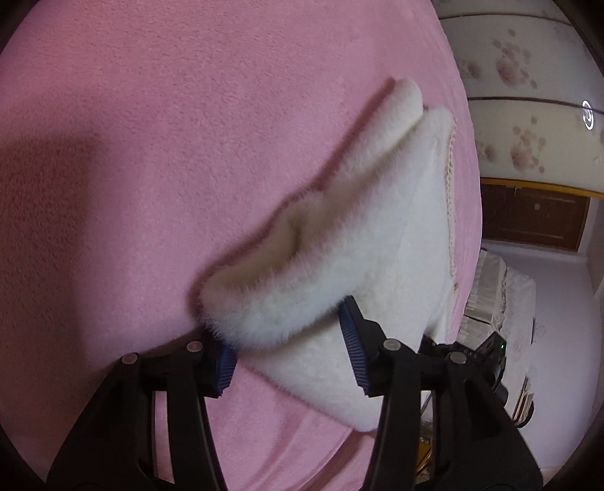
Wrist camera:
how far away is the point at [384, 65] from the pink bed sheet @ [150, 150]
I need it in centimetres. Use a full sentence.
The vector from the pink bed sheet @ [150, 150] to the point at [384, 65] has a length of 19.3 centimeters.
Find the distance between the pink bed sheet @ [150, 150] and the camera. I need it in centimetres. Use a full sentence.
From the lens, the pink bed sheet @ [150, 150] is about 6.1 centimeters away.
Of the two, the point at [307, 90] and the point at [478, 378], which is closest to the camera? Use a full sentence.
Between the point at [307, 90] and the point at [478, 378], the one more in the foreground is the point at [478, 378].
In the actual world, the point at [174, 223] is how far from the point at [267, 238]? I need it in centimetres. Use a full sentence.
Taking depth into account, the point at [174, 223] and the point at [267, 238] are 4.1 centimeters apart.
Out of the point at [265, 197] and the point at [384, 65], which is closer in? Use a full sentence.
For the point at [265, 197] versus the point at [384, 65], closer to the camera is the point at [265, 197].
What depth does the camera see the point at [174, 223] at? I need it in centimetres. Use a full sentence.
From where the picture was taken, the point at [174, 223] is about 7.3 centimeters away.
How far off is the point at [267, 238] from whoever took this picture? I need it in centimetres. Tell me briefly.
The point at [267, 238] is at a depth of 10.1 centimeters.
